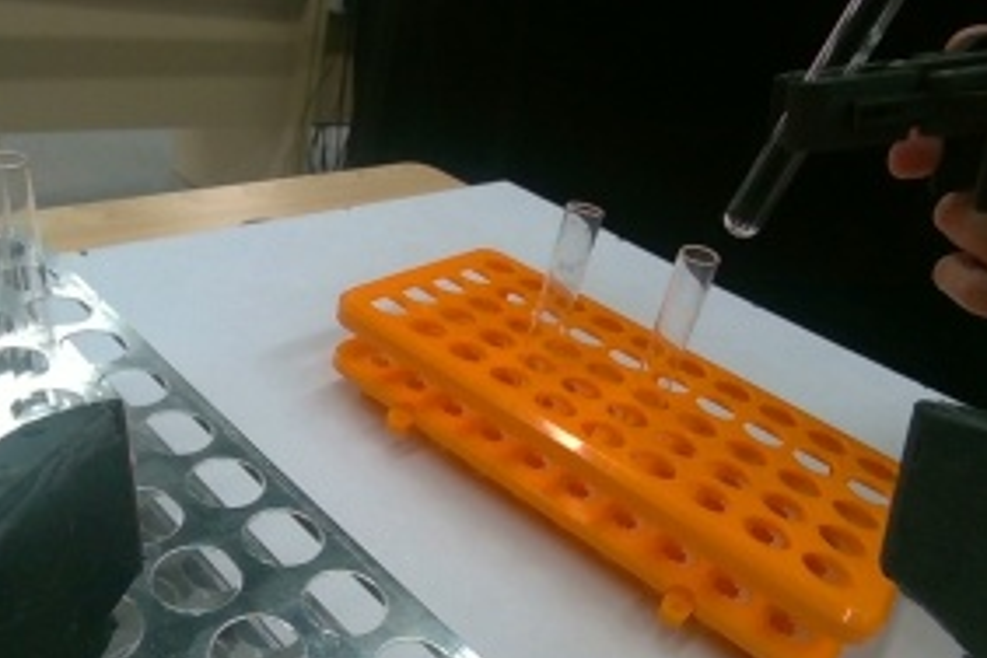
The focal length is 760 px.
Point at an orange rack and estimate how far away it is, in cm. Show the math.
Position in the image: (705, 484)
Edge pixels: (340, 307), (891, 599)
Size in pixels = sqrt((891 - 340)**2 + (599 - 307)**2) = 624 px
Physical size ~ 23.7 cm
Distance = focal length * physical size / size in pixels = 760 * 23.7 / 624 = 28.9 cm
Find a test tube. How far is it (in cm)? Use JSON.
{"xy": [582, 218], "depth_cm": 29.6}
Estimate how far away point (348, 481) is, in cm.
31.4
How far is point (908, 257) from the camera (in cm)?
98.4
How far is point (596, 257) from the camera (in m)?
0.578
